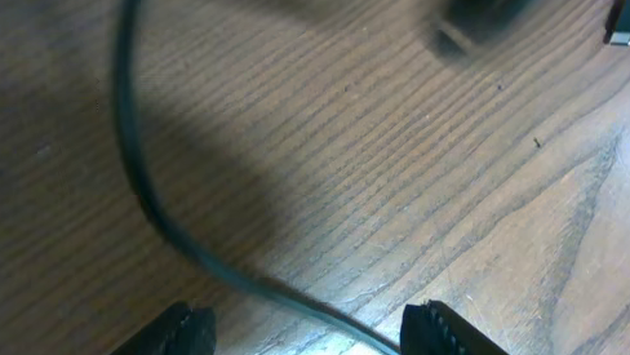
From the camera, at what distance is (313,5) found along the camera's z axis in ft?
0.512

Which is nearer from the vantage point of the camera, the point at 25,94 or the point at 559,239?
the point at 25,94

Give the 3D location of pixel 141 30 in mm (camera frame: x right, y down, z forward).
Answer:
(-58, -49, 138)

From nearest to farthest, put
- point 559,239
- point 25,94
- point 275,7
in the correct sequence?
point 25,94 < point 275,7 < point 559,239

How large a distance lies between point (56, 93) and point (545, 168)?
0.184 metres

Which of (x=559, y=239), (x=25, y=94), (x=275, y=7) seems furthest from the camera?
(x=559, y=239)

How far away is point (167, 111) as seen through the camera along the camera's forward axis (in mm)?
137

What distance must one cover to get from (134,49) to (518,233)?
0.157 meters

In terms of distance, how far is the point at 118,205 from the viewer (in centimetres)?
12.9

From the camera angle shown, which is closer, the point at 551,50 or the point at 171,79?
the point at 171,79

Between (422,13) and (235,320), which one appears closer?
(235,320)

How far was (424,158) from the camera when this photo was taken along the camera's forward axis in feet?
0.526

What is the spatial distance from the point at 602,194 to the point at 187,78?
0.580ft

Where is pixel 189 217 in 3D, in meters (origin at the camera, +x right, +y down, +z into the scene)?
(-0.041, 0.013, 0.134)

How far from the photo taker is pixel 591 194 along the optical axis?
18.0 centimetres

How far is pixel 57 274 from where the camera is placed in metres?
0.122

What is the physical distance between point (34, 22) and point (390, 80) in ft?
0.399

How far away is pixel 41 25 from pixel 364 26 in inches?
4.33

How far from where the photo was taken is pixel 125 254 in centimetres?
12.8

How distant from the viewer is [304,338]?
0.139 metres

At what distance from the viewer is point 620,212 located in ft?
0.601

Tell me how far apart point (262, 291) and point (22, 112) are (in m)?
0.092

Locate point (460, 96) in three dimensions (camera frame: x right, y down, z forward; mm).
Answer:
(58, -33, 169)
